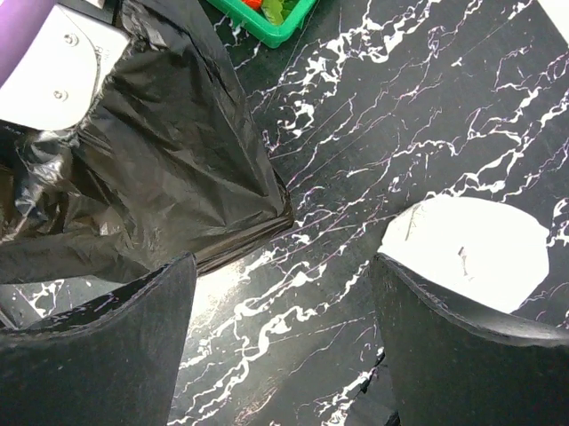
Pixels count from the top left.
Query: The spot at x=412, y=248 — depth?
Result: 34.5 cm
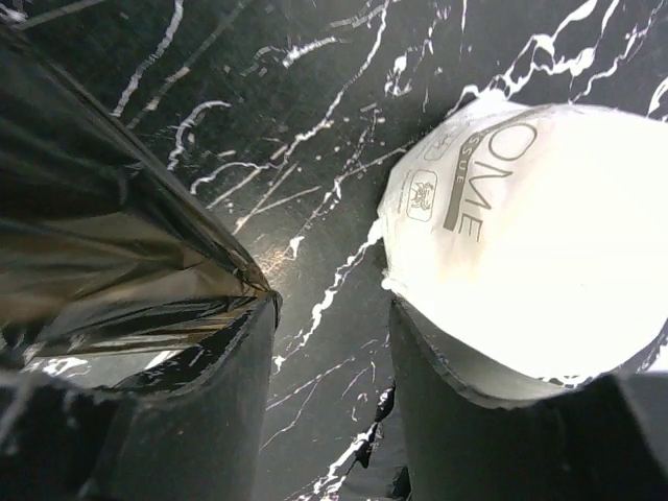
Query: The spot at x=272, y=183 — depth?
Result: 19.9 cm
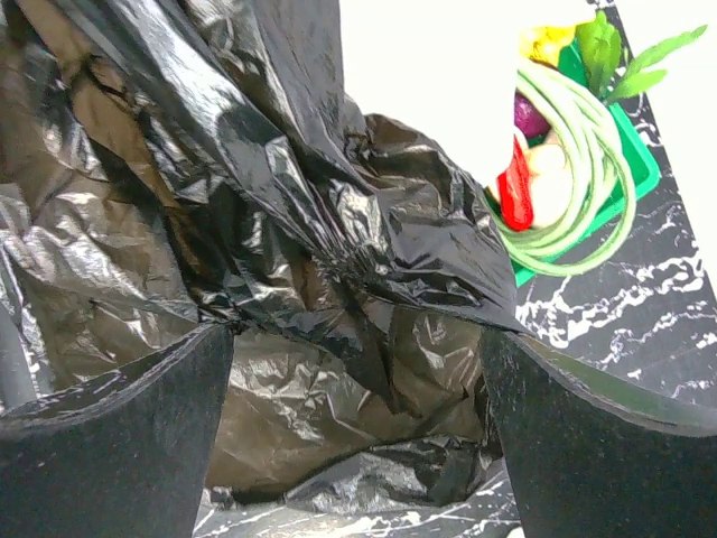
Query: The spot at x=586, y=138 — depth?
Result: 38.8 cm
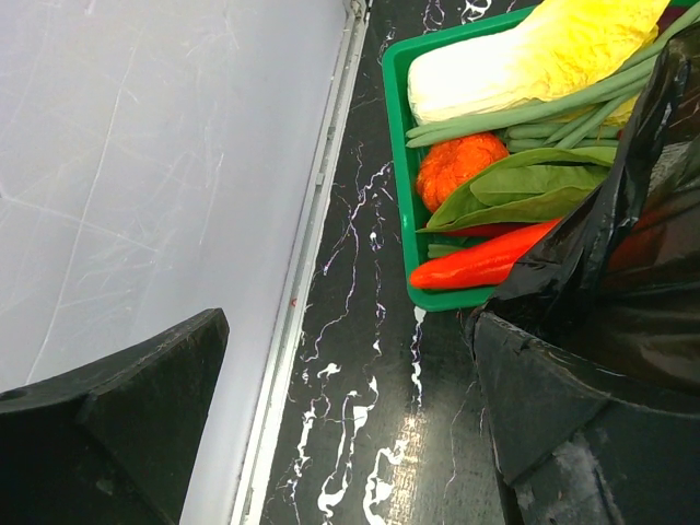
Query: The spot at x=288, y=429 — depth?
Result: 39.0 cm
